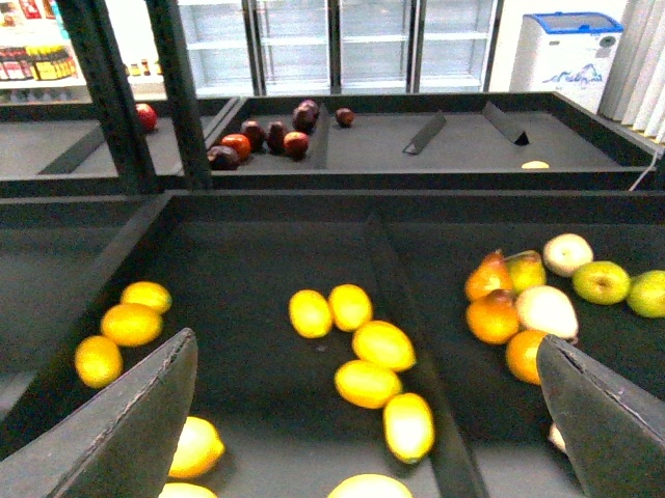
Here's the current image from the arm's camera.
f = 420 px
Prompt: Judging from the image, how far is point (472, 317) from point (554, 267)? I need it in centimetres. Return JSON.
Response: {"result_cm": 24.5}

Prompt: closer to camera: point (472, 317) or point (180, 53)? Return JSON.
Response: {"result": "point (472, 317)"}

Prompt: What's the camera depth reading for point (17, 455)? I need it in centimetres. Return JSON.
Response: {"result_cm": 6.2}

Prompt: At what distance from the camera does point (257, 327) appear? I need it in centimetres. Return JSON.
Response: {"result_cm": 68.0}

